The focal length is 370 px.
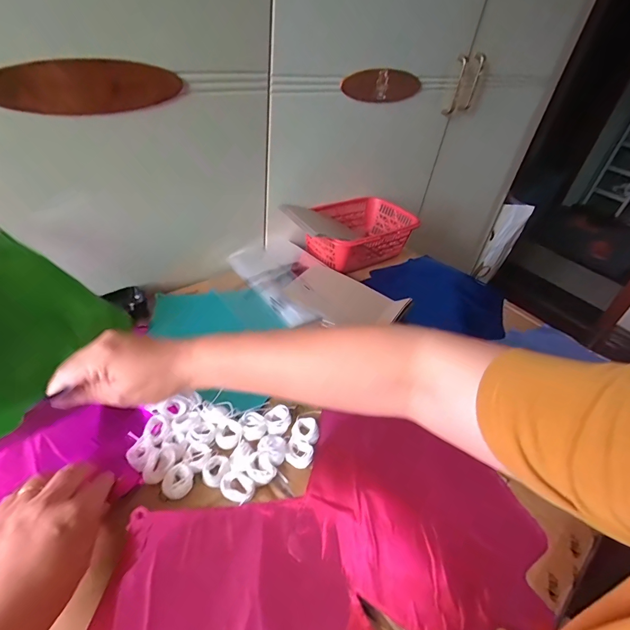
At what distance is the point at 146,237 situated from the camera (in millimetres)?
623

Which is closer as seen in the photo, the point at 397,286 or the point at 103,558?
the point at 103,558

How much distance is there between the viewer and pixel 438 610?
304 millimetres

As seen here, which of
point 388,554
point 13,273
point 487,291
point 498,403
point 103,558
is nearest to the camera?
point 498,403

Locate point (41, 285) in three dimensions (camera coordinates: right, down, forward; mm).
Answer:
(-305, -33, 415)

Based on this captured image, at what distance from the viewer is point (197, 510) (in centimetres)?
33.6

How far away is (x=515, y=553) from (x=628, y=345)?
2489 mm

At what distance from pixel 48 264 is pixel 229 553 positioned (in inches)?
14.39

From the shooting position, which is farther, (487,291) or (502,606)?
(487,291)

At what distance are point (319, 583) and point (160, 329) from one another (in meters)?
0.358

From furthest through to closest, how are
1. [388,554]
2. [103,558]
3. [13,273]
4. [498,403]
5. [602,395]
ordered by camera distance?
[13,273] > [388,554] > [103,558] > [498,403] > [602,395]

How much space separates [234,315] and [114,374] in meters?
0.231

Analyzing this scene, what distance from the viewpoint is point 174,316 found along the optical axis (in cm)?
51.3

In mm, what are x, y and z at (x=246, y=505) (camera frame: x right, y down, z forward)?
(-63, 176, 343)

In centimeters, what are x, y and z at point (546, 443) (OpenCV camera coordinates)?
(13.7, 7.6, 22.0)

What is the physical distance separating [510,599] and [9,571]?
380 millimetres

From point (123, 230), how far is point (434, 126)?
70.4 cm

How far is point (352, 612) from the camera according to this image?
0.297 meters

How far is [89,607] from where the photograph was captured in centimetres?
27.7

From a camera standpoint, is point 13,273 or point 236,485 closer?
point 236,485

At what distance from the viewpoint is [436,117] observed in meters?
0.837

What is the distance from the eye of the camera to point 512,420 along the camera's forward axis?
0.771ft

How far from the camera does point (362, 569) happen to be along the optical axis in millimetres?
316
